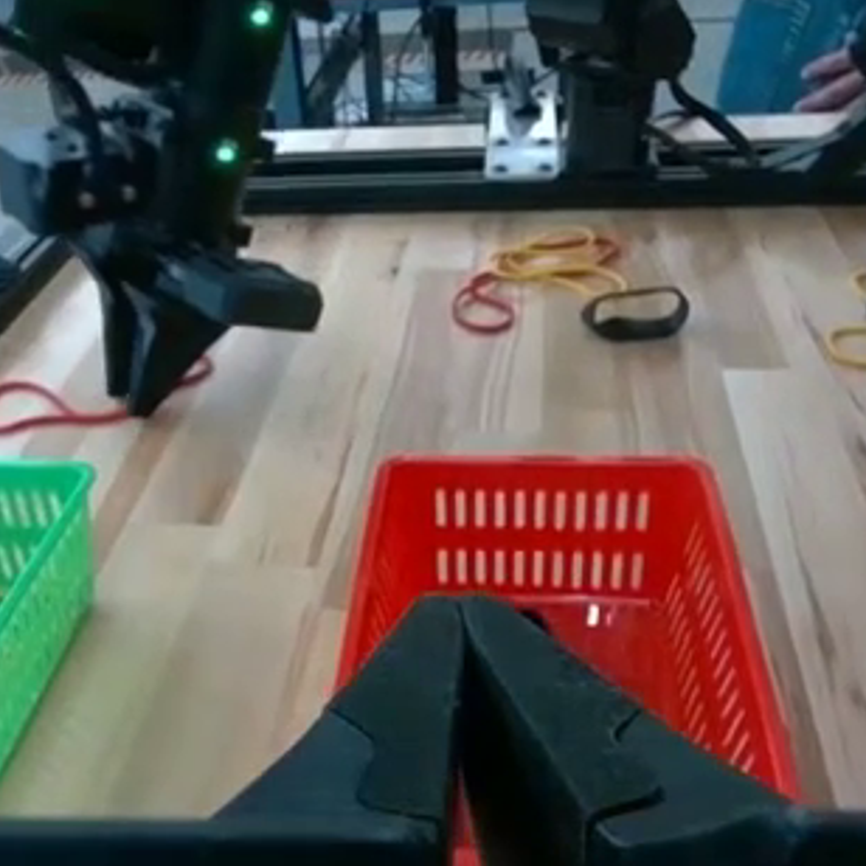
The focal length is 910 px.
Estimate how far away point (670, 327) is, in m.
0.48
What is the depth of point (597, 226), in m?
0.59
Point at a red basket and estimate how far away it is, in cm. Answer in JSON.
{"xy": [589, 538], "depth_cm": 32.6}
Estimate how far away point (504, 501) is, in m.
0.32
